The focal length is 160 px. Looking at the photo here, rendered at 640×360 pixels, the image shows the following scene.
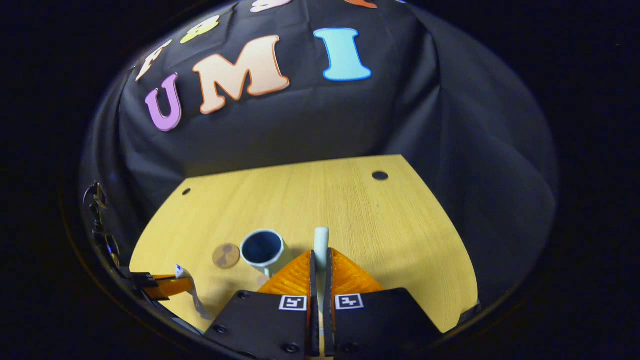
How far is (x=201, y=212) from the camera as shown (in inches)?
17.20

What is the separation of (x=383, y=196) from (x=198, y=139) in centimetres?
74.2

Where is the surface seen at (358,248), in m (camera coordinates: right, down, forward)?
(0.076, 0.144, 0.291)

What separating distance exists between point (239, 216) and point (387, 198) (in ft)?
1.341

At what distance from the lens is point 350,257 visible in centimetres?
27.7

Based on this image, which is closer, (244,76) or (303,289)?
(303,289)

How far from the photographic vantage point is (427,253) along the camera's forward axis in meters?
0.240

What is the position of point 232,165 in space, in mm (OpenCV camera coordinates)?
(-371, -91, 610)

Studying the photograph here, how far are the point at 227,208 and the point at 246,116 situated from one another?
1.195 ft

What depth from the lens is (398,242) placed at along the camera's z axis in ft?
0.927

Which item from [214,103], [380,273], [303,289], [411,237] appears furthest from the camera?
[214,103]

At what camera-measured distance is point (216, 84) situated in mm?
382

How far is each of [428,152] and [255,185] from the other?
0.711m

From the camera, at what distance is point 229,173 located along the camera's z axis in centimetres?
64.7

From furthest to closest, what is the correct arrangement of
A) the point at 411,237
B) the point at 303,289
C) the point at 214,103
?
the point at 214,103, the point at 411,237, the point at 303,289

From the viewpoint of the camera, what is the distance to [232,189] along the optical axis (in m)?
0.534

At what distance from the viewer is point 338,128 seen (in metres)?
0.535

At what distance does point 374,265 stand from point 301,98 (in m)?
0.559

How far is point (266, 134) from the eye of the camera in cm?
53.8

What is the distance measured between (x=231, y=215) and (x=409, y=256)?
0.468 m

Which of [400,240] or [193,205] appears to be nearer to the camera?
[400,240]

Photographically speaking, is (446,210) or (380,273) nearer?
(380,273)

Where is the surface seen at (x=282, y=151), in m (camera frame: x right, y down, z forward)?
(-0.141, -0.142, 0.584)
